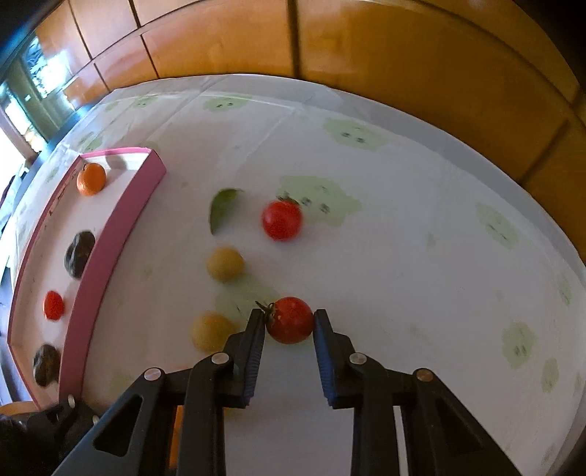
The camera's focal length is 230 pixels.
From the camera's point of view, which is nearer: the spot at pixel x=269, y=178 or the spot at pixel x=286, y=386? spot at pixel x=286, y=386
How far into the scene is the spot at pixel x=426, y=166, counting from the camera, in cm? 18.1
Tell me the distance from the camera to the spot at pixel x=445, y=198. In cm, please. 16.8
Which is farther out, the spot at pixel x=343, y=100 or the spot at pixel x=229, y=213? spot at pixel x=343, y=100
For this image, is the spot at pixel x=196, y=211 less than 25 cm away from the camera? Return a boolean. true
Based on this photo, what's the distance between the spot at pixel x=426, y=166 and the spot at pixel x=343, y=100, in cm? 13.3
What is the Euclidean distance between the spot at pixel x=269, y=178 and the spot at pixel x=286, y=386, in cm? 15.9
